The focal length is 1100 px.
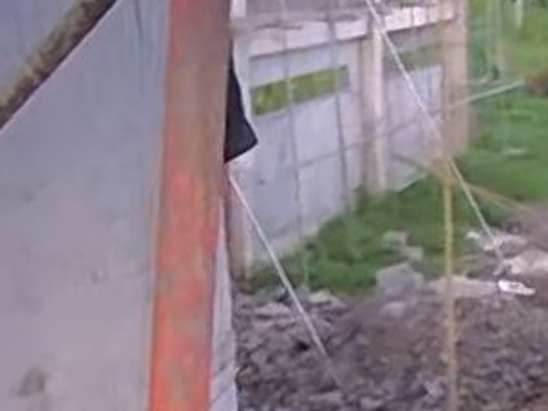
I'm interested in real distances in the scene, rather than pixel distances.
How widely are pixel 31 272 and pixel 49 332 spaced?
1.36 inches

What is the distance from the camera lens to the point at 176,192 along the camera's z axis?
1.494ft

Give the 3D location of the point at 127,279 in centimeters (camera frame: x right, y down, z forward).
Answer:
(-7.8, 3.9, 61.2)

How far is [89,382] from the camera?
0.592 meters

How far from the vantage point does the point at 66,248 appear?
0.567 metres

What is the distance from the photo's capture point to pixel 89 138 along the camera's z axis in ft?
1.882

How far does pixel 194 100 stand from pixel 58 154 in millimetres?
120

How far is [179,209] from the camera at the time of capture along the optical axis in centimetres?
45.5

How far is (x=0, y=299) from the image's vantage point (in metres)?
0.528

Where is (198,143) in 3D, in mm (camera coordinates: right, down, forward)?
(-30, -25, 456)

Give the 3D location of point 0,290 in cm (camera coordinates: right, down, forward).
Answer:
(-12.3, 3.8, 52.8)

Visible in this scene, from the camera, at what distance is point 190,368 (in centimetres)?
46.5

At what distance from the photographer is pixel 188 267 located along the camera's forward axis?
45.6 cm

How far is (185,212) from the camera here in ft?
1.494

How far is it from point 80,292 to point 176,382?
13.3 centimetres
